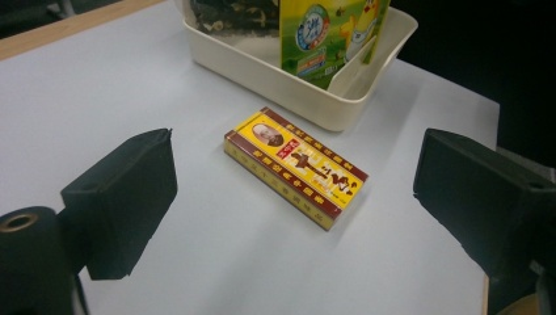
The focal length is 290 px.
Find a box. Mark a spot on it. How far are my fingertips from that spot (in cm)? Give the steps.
Where the fingertips would meet: pixel (290, 145), depth ≈ 10.8 cm
Box: pixel (295, 168), depth ≈ 24.3 cm
Forward = object depth − fingertip depth = 24.3 − 10.8 = 13.5 cm
Right of the fingertips ≈ 1.1 cm
Down from the fingertips ≈ 1.4 cm
Total distance = √(forward² + right² + down²) = √(13.5² + 1.1² + 1.4²) = 13.6 cm
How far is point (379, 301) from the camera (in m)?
0.21
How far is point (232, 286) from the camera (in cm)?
19.7
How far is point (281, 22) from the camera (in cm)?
24.9
